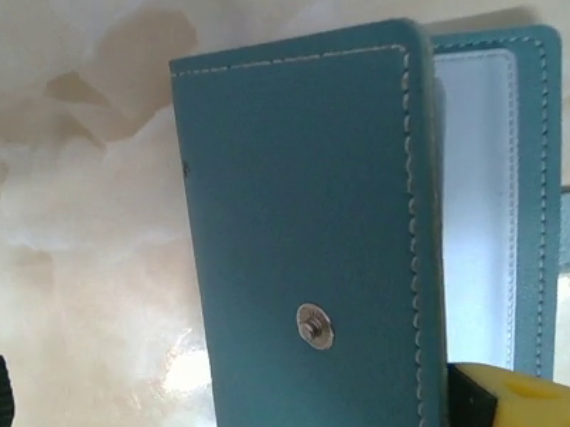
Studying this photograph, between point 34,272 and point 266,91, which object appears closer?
point 266,91

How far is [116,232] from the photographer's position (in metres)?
0.144

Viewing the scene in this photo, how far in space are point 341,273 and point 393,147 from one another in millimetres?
23

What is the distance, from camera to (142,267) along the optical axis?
0.147 metres

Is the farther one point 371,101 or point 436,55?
point 436,55

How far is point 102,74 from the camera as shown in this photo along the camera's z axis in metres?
0.133

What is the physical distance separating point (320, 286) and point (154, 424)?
92 millimetres

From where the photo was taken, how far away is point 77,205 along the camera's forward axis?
141mm

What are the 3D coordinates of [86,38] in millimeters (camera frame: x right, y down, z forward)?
(-49, -43, 130)

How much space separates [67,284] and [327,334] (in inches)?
3.28

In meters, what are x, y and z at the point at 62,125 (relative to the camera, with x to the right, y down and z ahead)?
(-0.056, -0.022, 0.135)

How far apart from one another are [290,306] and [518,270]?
0.067 metres

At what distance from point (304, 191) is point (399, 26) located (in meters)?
0.031

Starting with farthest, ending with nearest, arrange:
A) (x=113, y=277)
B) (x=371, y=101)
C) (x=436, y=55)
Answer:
(x=113, y=277) > (x=436, y=55) > (x=371, y=101)

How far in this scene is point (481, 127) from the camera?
0.130m

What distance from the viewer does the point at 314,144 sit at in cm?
8.7

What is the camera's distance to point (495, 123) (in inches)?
5.14

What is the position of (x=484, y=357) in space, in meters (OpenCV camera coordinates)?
(0.049, 0.035, 0.145)

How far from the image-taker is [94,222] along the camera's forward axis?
14.3 cm

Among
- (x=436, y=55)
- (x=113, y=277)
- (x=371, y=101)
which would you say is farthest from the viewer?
(x=113, y=277)

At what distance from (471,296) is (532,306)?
0.017 meters

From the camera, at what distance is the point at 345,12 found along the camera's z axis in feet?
0.434

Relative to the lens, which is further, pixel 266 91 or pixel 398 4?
pixel 398 4
